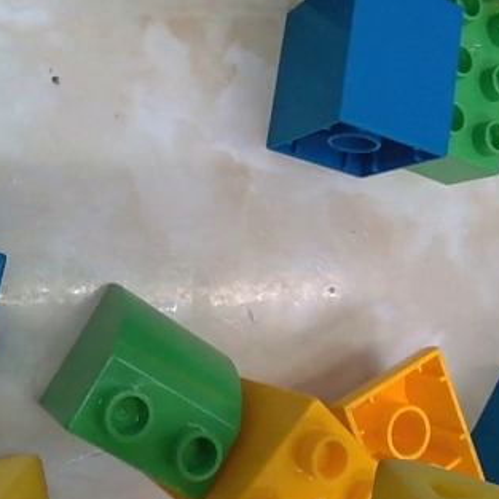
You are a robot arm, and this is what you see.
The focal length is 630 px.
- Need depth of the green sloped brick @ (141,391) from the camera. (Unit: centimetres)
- ~11.6 centimetres.
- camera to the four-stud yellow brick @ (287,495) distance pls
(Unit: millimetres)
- ~118 millimetres.
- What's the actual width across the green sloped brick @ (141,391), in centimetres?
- ~3.9 centimetres.
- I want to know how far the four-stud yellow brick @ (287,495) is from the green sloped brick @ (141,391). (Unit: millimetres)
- ~34 millimetres.
